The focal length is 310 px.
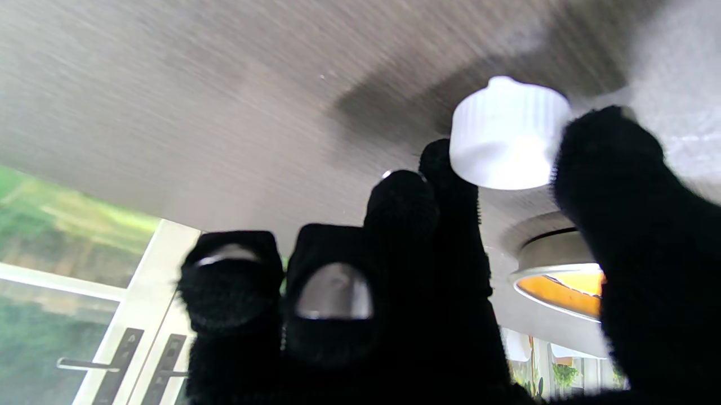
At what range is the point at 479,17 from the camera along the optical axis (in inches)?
2.62

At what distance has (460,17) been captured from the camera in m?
0.07

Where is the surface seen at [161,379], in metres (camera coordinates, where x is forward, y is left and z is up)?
(0.319, 0.216, -0.188)

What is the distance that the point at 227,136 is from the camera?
0.14 m

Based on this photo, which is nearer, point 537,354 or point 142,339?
point 142,339

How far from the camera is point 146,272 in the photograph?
1.071ft

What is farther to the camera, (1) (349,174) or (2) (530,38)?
(1) (349,174)

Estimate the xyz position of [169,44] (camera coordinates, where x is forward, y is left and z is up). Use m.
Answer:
(0.092, 0.060, 0.047)

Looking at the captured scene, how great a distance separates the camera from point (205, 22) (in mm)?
83

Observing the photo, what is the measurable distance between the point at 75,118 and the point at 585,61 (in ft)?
0.70

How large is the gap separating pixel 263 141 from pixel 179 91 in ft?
0.11

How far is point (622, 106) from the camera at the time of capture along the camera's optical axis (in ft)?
0.26

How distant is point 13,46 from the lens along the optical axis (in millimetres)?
109

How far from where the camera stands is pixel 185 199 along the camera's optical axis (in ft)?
0.81

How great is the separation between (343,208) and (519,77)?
0.12m

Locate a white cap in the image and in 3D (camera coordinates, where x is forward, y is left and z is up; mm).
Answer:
[503, 135], at (78, -34, 16)

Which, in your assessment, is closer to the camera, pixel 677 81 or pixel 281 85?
pixel 677 81
